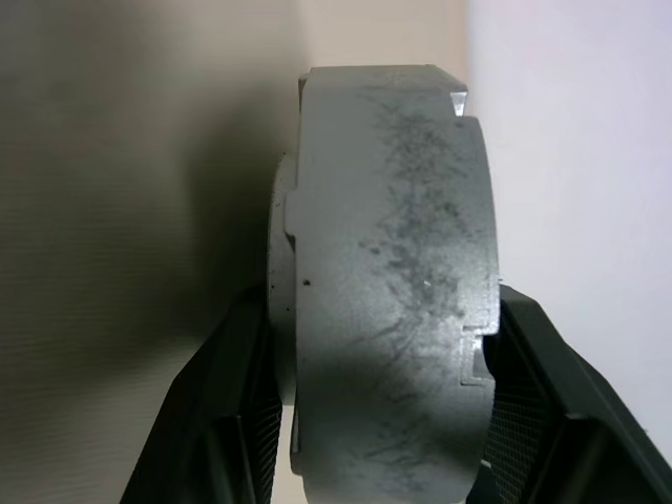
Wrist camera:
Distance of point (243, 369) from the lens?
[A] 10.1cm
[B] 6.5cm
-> B
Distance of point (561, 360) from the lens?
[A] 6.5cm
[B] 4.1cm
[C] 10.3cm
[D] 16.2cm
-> A
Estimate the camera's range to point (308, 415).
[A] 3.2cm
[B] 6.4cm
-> B
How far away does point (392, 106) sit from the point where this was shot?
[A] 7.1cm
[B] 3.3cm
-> A
